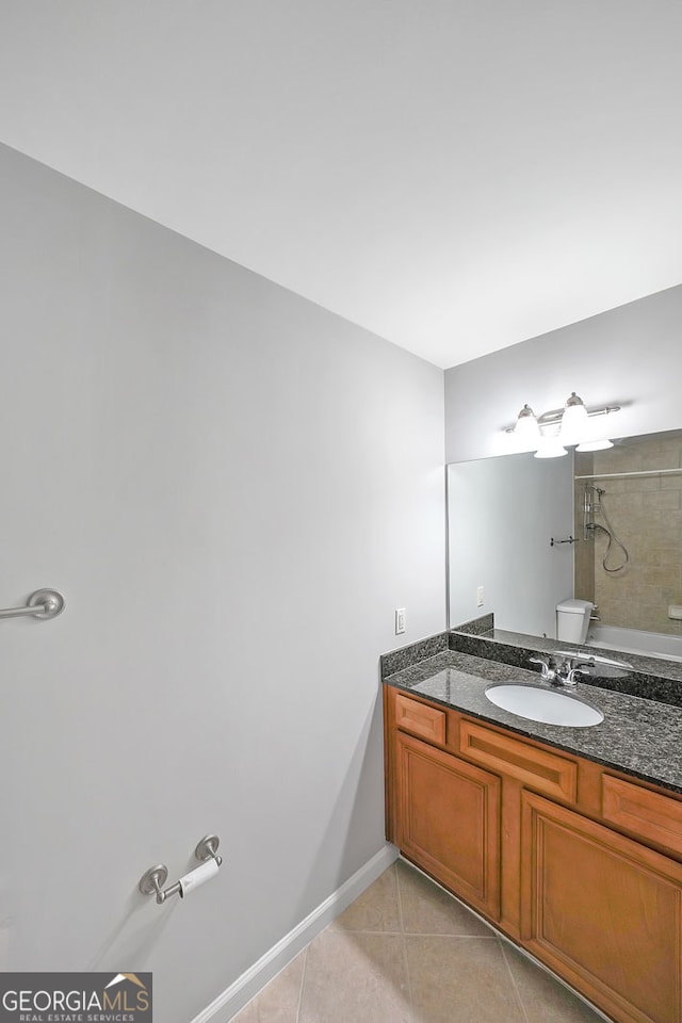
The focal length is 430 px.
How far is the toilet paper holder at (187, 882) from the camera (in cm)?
117.3
